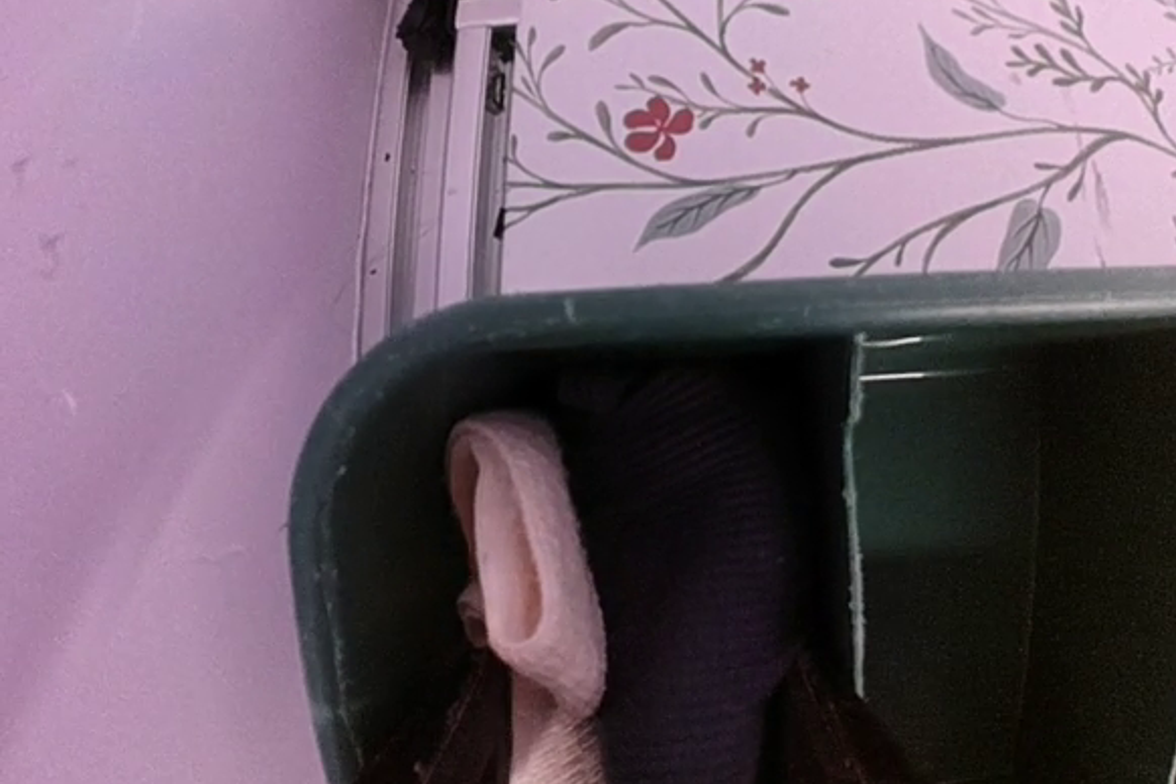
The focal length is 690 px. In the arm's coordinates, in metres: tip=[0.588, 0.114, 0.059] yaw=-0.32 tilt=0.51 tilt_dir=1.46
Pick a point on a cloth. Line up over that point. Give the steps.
Cloth: pixel (679, 477)
Going straight down, the gripper lands at: (643, 679)
Offset right in the picture ≈ 0.005 m
Offset up in the picture ≈ 0.032 m
Picture right, in the arm's axes = (cos(yaw), sin(yaw)) = (cos(-0.32), sin(-0.32)) = (0.949, -0.315)
Picture up, in the arm's axes = (-sin(yaw), cos(yaw)) = (0.315, 0.949)
Move = offset right · picture right + offset up · picture up = 0.005 · (0.949, -0.315) + 0.032 · (0.315, 0.949) = (0.015, 0.029) m
New position = tip + move = (0.588, 0.114) + (0.015, 0.029) = (0.603, 0.143) m
Distance to move = √(0.015² + 0.029²) = 0.033 m
Already lined up (within 0.02 m)? 0.033 ≥ 0.02, so no
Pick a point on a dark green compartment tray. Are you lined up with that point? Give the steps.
Dark green compartment tray: pixel (972, 514)
Going straight down, the gripper lands at: (643, 679)
Offset right in the picture ≈ 0.068 m
Offset up in the picture ≈ 0.013 m
Picture right, in the arm's axes = (cos(yaw), sin(yaw)) = (cos(-0.32), sin(-0.32)) = (0.949, -0.315)
Picture up, in the arm's axes = (-sin(yaw), cos(yaw)) = (0.315, 0.949)
Move = offset right · picture right + offset up · picture up = 0.068 · (0.949, -0.315) + 0.013 · (0.315, 0.949) = (0.069, -0.009) m
New position = tip + move = (0.588, 0.114) + (0.069, -0.009) = (0.657, 0.105) m
Distance to move = √(0.069² + (-0.009)²) = 0.070 m
Lined up (within 0.02 m)? 0.070 ≥ 0.02, so no
